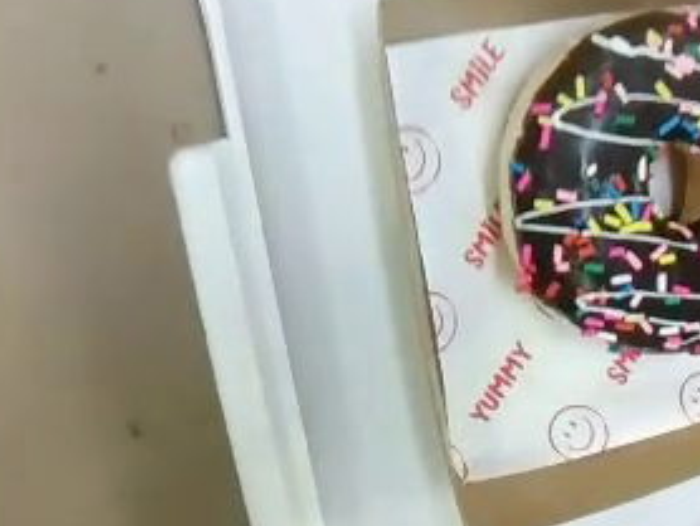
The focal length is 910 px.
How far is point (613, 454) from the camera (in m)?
0.255
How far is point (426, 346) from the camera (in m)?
0.244
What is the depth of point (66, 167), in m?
0.223
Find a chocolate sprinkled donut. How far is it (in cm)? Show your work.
Pixel: (650, 283)
Edge pixels: (654, 14), (665, 351)
Apparent size = √((665 - 654)² + (351 - 14)²) = 337 px
Physical size ≈ 8.8 cm
Depth = focal length · physical size / apparent size = 910 · 8.8 / 337 = 23.8 cm
